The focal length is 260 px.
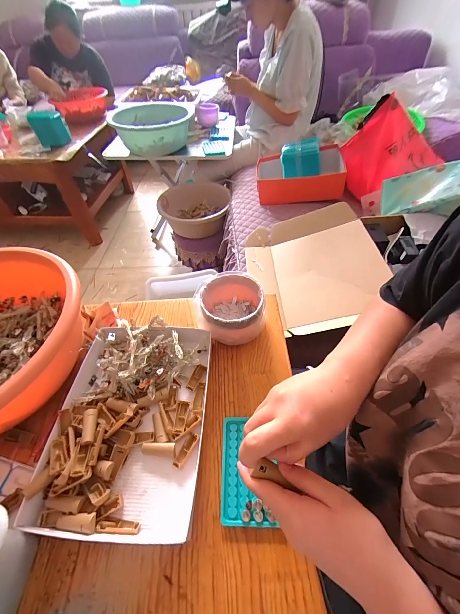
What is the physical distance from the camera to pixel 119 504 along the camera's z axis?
34.5 cm

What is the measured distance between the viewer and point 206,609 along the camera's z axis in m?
0.29

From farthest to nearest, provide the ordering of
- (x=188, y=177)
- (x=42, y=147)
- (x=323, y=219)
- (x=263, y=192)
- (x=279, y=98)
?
(x=188, y=177)
(x=42, y=147)
(x=279, y=98)
(x=263, y=192)
(x=323, y=219)

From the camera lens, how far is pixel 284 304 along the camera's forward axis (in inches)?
25.26

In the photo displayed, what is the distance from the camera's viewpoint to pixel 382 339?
0.30m

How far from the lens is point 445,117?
1.20m

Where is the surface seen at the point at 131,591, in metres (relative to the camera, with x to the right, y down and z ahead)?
(-0.116, 0.333, 0.307)

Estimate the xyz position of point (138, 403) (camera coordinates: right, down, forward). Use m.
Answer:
(-0.146, 0.154, 0.419)

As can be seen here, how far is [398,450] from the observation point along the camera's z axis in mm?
248

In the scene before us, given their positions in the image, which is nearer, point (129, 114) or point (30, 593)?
point (30, 593)

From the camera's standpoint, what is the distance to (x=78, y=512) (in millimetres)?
333

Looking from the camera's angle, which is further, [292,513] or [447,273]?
[447,273]

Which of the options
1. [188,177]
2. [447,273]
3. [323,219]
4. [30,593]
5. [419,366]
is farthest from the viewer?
[188,177]

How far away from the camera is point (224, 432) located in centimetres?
40.3

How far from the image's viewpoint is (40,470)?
13.83 inches

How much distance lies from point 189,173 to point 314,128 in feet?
2.62

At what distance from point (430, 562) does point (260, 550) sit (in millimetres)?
199

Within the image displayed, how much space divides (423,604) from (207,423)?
0.28 meters

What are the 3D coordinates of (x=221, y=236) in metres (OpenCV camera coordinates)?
(-0.041, -0.323, 1.197)

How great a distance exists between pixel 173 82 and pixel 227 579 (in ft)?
9.75

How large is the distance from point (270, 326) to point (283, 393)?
0.29 meters

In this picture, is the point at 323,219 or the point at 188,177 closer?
the point at 323,219

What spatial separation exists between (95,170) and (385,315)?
2.11 m
